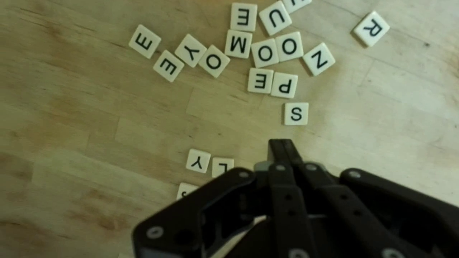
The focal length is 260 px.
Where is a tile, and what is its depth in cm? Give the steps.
Position in the image: (145, 40)
Edge pixels: (133, 34), (155, 49)
Size in the image = √((155 - 133)² + (49 - 34)²) = 27 px
Physical size ≈ 1.9 cm
Distance from the camera = focal length · physical size / size in the image = 260 · 1.9 / 27 = 18.3 cm
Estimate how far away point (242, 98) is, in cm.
21.6
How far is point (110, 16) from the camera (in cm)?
20.1
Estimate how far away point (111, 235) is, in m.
0.261
